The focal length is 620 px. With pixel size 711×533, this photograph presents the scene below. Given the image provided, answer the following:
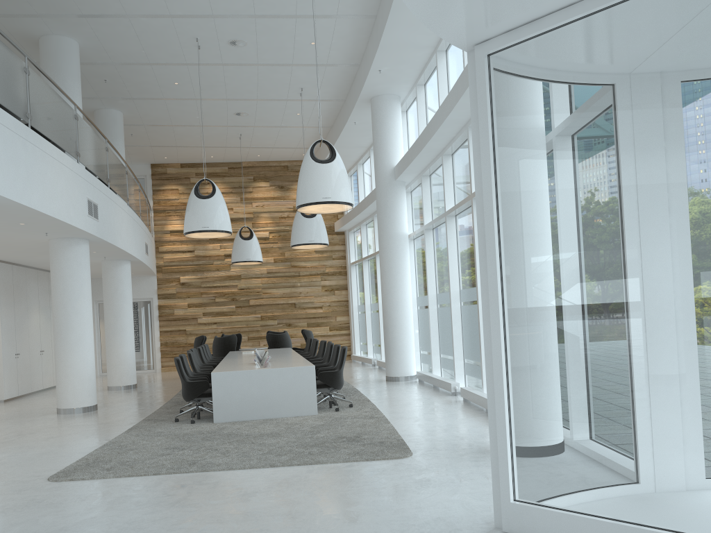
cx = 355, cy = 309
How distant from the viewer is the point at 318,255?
66.9ft

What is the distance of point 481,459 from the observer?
5.89m

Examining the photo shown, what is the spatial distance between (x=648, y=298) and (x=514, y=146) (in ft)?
4.06

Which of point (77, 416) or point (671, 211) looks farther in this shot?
point (77, 416)

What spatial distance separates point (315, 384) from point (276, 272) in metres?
11.5

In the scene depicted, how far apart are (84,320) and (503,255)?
9121 mm

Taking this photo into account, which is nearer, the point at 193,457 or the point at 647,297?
the point at 647,297

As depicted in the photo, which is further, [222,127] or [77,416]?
[222,127]

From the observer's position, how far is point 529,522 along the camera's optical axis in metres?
3.78

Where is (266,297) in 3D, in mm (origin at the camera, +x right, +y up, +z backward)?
(-2895, 385, -20133)

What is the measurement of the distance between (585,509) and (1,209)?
796 cm

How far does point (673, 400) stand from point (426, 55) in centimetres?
962

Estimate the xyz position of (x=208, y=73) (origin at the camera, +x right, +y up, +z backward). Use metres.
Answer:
(-3.08, 4.95, -12.91)

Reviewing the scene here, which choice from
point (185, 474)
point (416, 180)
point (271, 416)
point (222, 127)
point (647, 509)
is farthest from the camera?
point (222, 127)

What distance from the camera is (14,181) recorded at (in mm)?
7678

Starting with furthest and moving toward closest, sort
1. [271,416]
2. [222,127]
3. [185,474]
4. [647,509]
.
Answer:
[222,127]
[271,416]
[185,474]
[647,509]

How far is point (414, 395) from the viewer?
10.8m

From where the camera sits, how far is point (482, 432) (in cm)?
719

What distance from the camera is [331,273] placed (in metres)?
20.4

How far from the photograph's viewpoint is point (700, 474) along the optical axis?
3.12 m

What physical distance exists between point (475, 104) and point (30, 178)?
21.6 ft

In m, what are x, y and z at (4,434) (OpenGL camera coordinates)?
(-5.13, -1.83, -9.00)

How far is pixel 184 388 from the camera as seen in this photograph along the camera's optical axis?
8.98 meters
